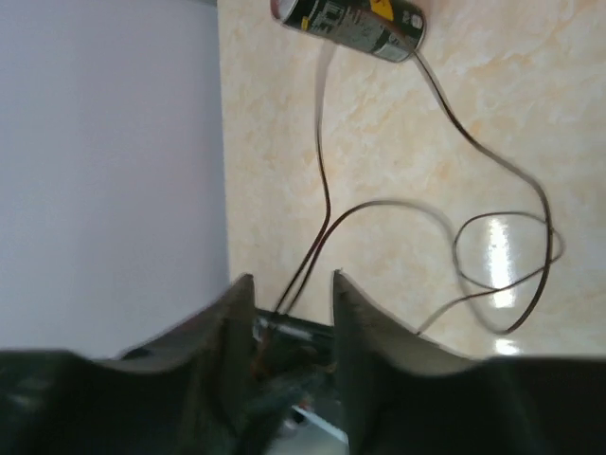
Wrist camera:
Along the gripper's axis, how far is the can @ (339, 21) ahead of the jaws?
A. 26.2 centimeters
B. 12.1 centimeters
A

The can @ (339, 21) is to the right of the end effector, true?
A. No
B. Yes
B

